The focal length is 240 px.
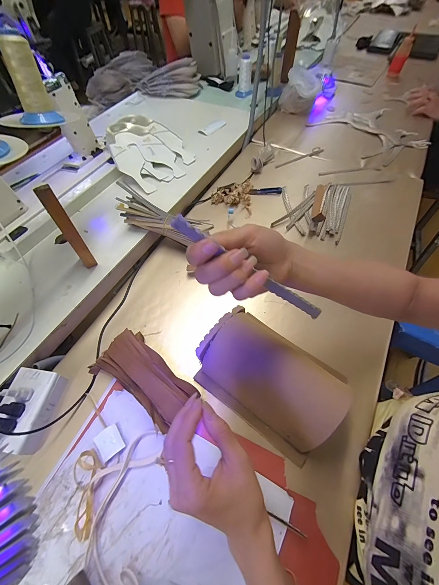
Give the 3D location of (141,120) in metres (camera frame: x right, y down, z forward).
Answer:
(-0.241, -0.519, 0.752)

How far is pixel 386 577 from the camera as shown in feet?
0.607

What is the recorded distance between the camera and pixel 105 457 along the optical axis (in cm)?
34.8

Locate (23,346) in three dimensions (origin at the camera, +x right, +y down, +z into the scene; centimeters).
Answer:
(-35.5, 10.0, 41.6)

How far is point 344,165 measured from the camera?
2.469 feet

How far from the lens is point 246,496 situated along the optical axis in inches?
7.96

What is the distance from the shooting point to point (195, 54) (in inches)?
38.69

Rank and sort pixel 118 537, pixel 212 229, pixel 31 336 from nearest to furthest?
pixel 118 537 → pixel 31 336 → pixel 212 229

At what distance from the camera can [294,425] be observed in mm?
322

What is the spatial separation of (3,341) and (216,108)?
95.1 cm

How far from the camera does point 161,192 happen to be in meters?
0.657

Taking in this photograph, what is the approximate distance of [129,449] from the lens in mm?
354

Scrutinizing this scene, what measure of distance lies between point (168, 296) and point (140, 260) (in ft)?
0.393

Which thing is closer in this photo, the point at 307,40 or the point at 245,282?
the point at 245,282

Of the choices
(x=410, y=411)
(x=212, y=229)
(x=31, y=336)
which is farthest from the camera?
(x=212, y=229)

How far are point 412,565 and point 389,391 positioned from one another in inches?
12.79

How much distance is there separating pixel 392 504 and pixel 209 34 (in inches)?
53.61

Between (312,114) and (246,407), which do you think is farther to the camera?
(312,114)

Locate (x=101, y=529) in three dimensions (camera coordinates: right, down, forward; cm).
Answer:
(-16.3, 32.5, 30.7)

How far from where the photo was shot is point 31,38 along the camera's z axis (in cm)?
51.9

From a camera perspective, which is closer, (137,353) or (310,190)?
(137,353)

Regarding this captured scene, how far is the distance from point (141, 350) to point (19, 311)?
27.8cm

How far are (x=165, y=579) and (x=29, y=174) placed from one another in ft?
3.147
